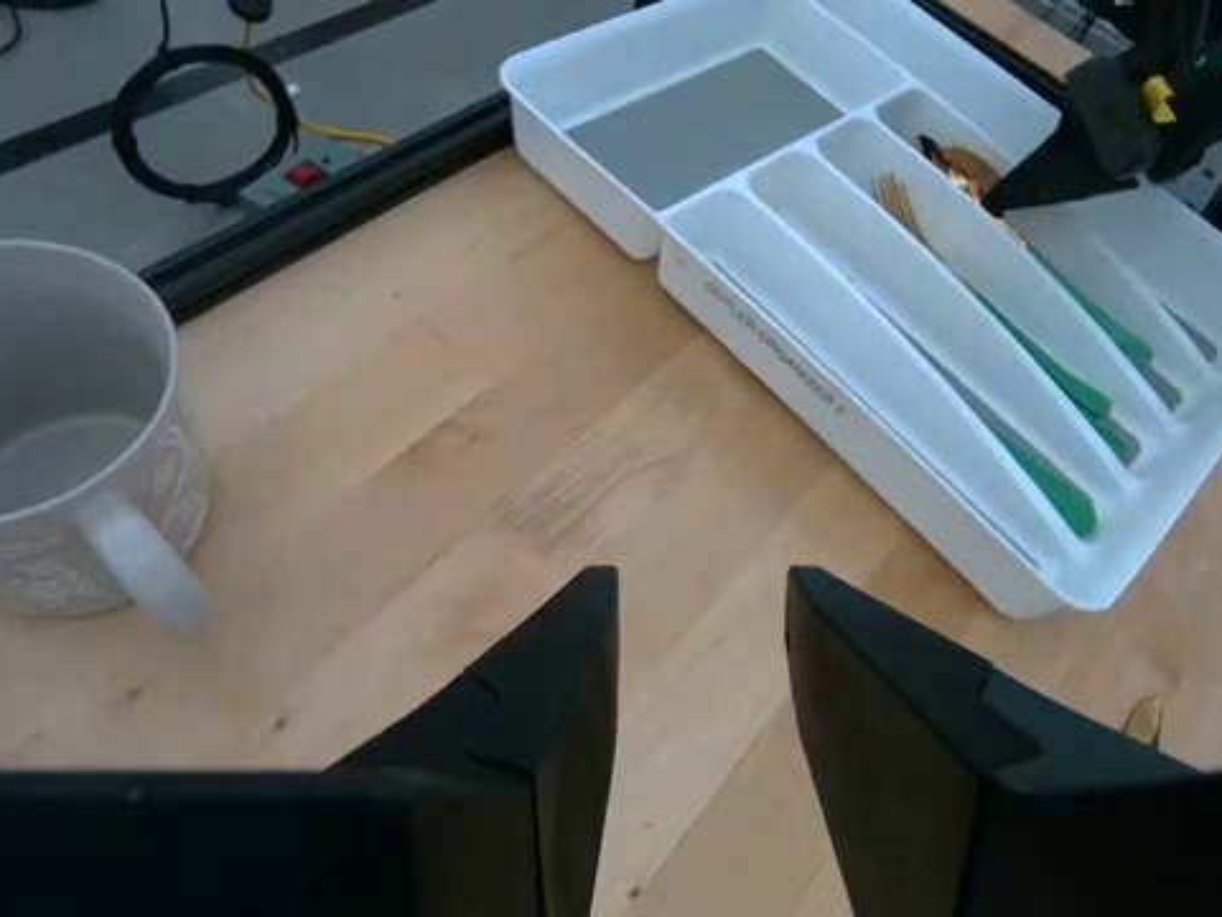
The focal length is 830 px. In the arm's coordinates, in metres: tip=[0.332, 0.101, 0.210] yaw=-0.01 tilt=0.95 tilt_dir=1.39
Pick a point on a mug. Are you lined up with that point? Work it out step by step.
Mug: at (6, 449)
Where the gripper would land, going straight down: (519, 855)
Error right in the picture ~ -0.206 m
Error up in the picture ~ 0.130 m
Picture right, in the arm's axes = (cos(yaw), sin(yaw)) = (cos(-0.01), sin(-0.01)) = (1.000, -0.010)
Picture up, in the arm's axes = (-sin(yaw), cos(yaw)) = (0.010, 1.000)
Move = error right * picture right + error up * picture up = -0.206 * (1.000, -0.010) + 0.130 * (0.010, 1.000) = (-0.205, 0.132) m
New position = tip + move = (0.332, 0.101) + (-0.205, 0.132) = (0.127, 0.233) m
Length of the move = sqrt((-0.205)**2 + 0.132**2) = 0.244 m
Lined up (within 0.02 m)? 0.244 >= 0.02, so no
